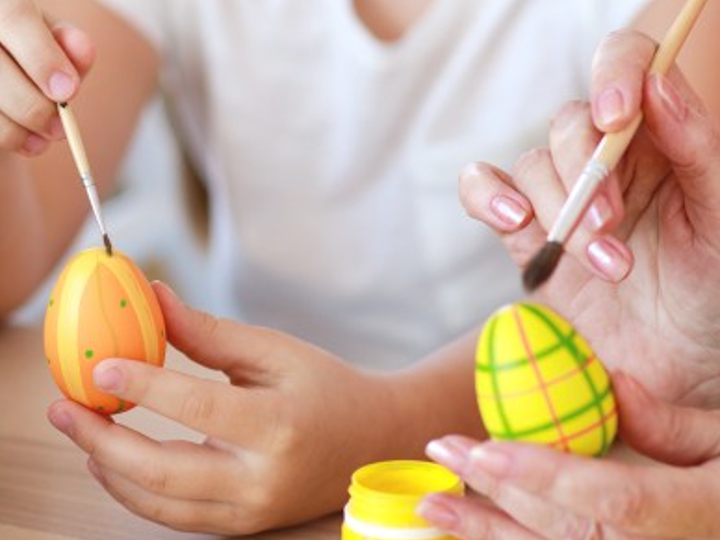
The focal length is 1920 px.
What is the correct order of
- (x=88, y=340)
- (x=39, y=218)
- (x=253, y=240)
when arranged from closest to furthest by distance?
(x=88, y=340), (x=39, y=218), (x=253, y=240)

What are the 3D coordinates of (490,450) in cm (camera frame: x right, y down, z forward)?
(6, 8, 84)

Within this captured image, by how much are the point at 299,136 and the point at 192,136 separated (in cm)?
18

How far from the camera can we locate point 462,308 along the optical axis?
164cm

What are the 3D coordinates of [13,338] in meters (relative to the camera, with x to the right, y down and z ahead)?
(-0.25, 0.05, 1.36)

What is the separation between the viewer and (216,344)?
1.04m

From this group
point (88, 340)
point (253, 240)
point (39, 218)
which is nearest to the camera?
point (88, 340)

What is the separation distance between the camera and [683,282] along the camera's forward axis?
3.43 feet

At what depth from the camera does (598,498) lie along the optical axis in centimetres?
84

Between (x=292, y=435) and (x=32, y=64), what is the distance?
0.25m

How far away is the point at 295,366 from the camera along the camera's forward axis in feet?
3.47

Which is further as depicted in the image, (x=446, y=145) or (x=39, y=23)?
(x=446, y=145)

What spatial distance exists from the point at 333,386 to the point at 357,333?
608mm

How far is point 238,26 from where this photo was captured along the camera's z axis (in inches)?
64.8

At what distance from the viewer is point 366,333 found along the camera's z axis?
1.67 meters

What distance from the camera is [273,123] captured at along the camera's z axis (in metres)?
1.66

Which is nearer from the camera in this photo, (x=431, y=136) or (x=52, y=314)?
(x=52, y=314)

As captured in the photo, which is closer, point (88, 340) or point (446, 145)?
point (88, 340)

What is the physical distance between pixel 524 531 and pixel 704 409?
0.62ft

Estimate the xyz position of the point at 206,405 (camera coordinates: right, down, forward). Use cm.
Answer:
(-8, 7, 99)

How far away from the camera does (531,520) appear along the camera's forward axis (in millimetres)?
859

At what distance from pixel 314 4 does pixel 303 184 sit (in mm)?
156

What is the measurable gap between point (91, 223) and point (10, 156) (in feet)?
2.72
